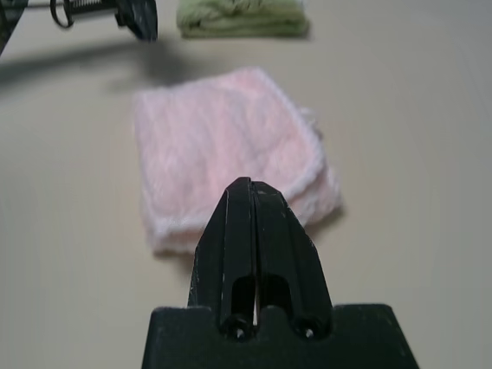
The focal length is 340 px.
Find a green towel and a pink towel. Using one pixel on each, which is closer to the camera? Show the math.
Green towel: at (240, 2), depth: about 40.8 cm
Pink towel: at (211, 132), depth: about 22.3 cm
Comparison: 22.3 < 40.8
Closer: pink towel
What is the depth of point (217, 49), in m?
0.40
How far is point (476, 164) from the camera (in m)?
0.26
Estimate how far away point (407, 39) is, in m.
0.44
